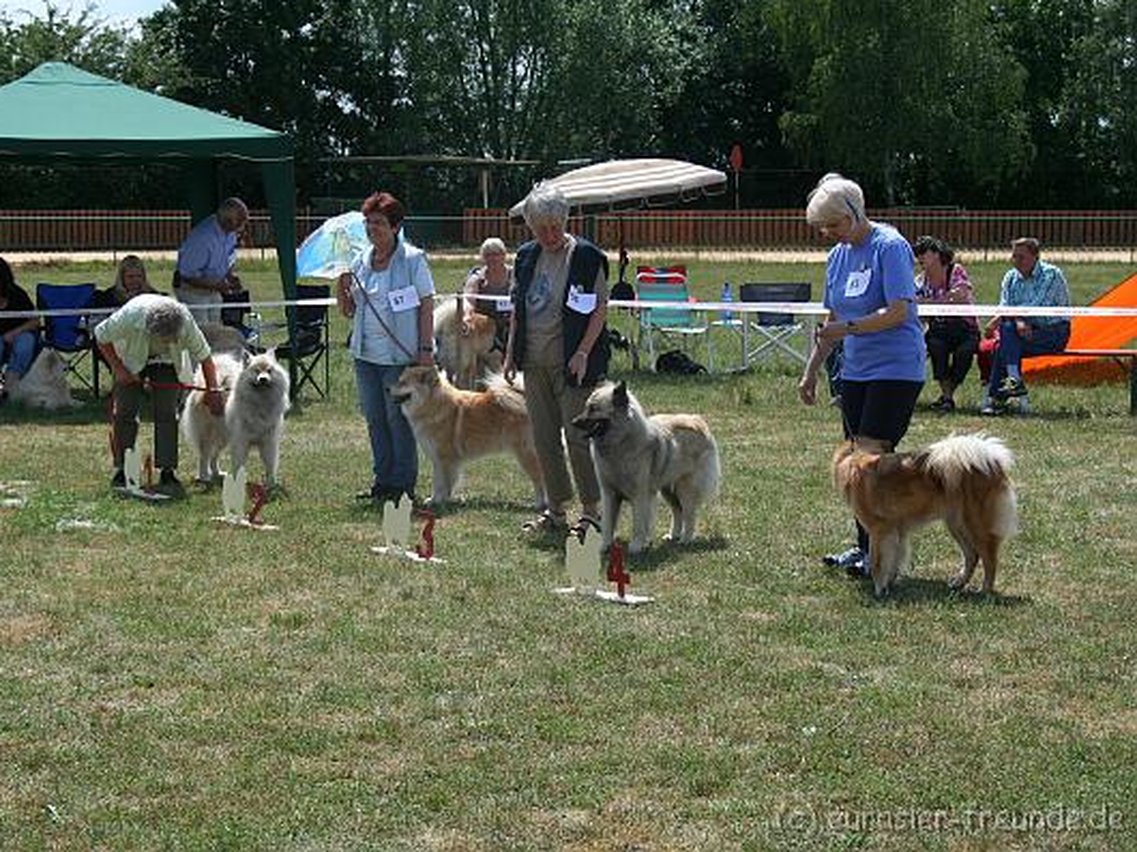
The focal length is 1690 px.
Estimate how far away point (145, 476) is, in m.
8.71
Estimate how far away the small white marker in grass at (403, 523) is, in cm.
693.4
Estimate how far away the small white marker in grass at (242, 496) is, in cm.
773.4
